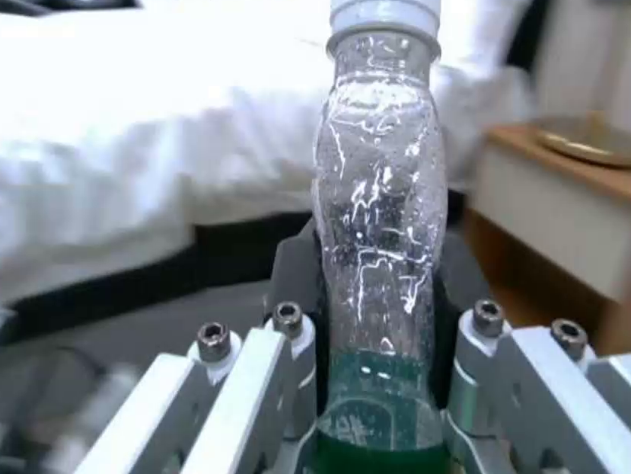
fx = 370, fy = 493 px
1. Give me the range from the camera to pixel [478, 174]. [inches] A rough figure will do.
~39 in
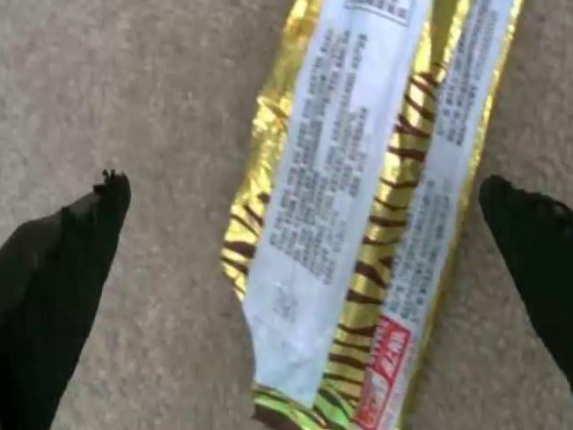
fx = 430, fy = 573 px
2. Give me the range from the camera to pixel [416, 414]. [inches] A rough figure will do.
~6 in
